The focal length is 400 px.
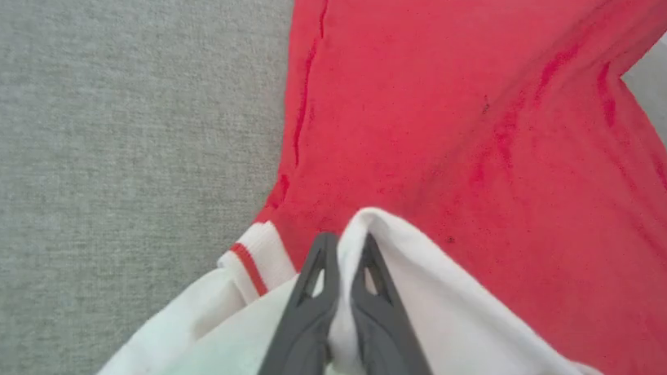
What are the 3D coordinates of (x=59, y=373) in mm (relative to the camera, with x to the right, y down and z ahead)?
(-73, 50, 110)

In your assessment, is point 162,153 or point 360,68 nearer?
point 162,153

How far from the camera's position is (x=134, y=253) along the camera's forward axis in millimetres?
126

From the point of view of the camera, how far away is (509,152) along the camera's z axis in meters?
0.21

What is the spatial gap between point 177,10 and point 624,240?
0.859ft

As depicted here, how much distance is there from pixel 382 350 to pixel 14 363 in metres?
0.10

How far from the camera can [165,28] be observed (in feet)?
0.54

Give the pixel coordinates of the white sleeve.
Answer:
(458, 342)

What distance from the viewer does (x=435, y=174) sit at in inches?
7.07

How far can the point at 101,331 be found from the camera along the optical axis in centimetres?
11.7

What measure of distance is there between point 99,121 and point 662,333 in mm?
285

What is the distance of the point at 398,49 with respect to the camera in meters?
0.20

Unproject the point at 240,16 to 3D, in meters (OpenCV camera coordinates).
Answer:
(-0.041, -0.076, 0.181)

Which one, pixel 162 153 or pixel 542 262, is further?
pixel 542 262

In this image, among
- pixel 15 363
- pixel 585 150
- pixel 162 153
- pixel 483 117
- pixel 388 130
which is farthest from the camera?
pixel 585 150

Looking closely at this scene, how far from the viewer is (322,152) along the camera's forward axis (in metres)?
0.16

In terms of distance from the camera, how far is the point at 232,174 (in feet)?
0.48

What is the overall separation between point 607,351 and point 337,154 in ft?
0.53
